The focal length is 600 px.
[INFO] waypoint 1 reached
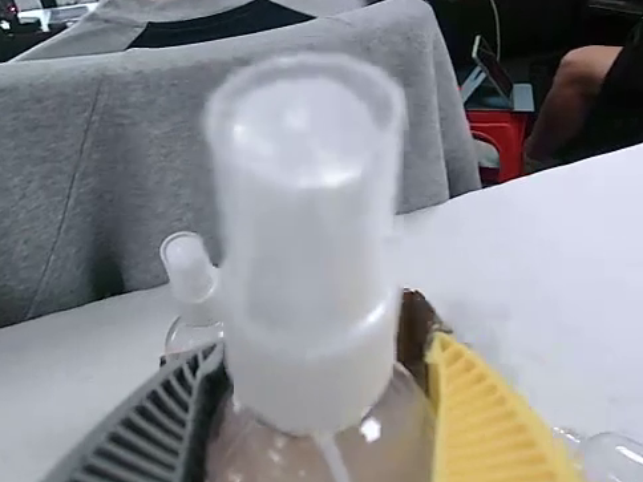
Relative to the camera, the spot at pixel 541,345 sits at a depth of 0.414 metres.
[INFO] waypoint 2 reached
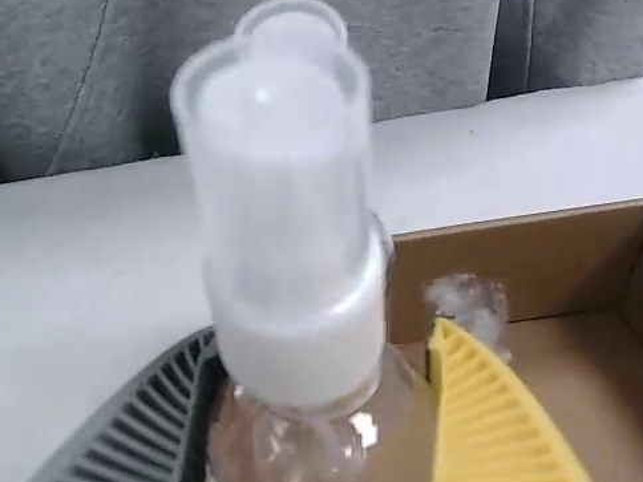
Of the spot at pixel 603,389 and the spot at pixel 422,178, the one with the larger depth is the spot at pixel 422,178.
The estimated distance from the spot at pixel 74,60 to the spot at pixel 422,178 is 0.206 metres.
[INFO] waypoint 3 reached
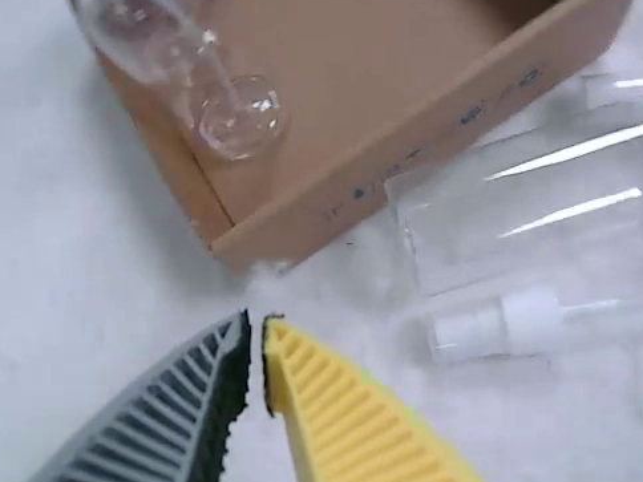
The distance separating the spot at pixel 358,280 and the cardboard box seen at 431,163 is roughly 0.058 metres.
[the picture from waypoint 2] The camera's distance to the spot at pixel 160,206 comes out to 0.351 metres.
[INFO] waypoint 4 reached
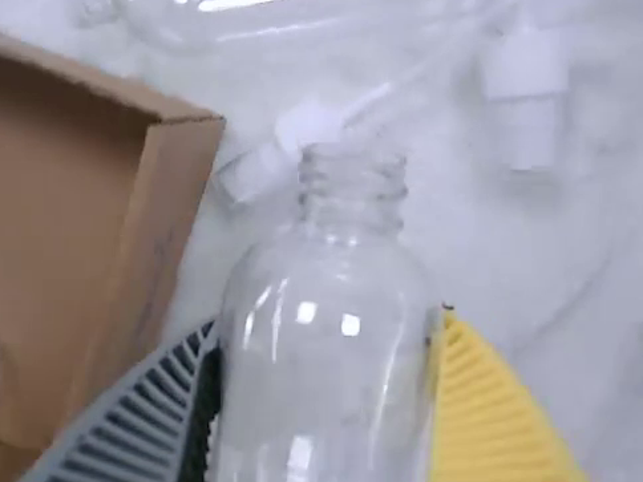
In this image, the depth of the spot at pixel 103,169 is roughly 0.211 metres.
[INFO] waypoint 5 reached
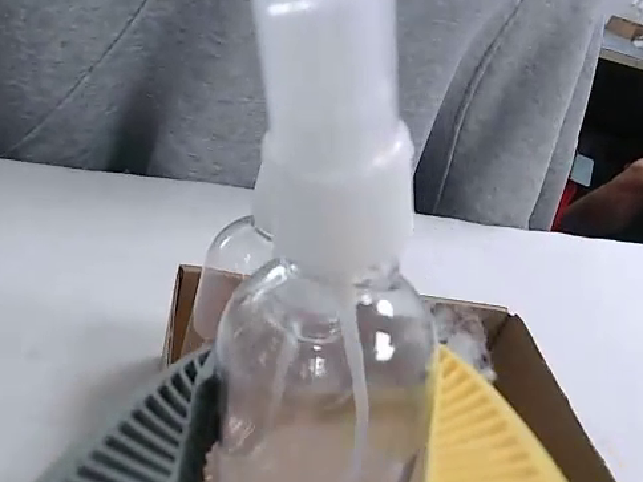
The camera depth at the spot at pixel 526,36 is 0.426 metres.
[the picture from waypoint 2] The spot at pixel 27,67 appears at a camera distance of 0.316 metres.
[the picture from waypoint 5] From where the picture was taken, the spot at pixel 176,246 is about 0.375 metres away.
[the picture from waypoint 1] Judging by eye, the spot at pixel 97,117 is 0.428 metres from the camera.
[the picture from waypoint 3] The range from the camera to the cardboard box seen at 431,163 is 0.253 metres.
